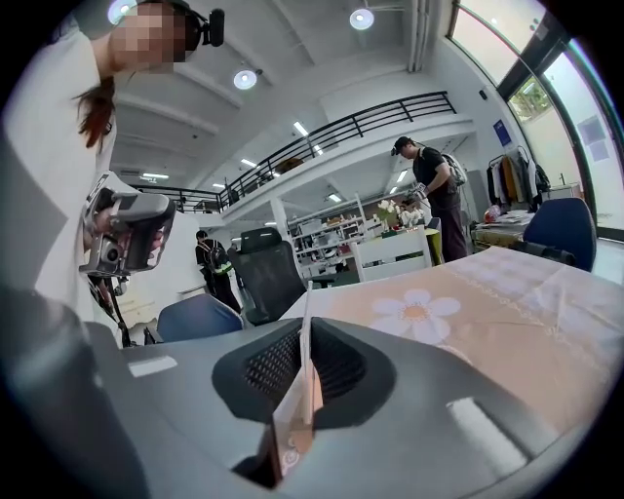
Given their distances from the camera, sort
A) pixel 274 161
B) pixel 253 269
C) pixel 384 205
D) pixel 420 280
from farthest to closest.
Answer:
pixel 274 161 > pixel 384 205 > pixel 253 269 > pixel 420 280

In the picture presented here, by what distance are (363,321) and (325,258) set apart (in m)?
3.50

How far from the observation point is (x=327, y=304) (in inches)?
16.44

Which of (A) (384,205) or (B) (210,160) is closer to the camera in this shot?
(A) (384,205)

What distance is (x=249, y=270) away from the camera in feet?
3.35

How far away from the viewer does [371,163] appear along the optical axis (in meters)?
3.36

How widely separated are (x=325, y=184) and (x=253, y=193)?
87.20 inches

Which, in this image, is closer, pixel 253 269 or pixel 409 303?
pixel 409 303

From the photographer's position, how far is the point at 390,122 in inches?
100.91

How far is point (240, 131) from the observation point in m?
4.10

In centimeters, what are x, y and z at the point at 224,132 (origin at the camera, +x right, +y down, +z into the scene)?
(-325.6, -432.0, 419.7)

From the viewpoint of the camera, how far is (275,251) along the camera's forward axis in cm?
119.3

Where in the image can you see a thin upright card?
(302, 390)

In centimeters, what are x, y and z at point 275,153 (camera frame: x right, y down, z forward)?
(-105.3, -272.5, 379.3)

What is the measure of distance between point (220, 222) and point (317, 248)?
375.8 cm

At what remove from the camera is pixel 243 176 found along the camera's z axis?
437.2cm

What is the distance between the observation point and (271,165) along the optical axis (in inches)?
165.48

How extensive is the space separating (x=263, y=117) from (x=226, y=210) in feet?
11.02
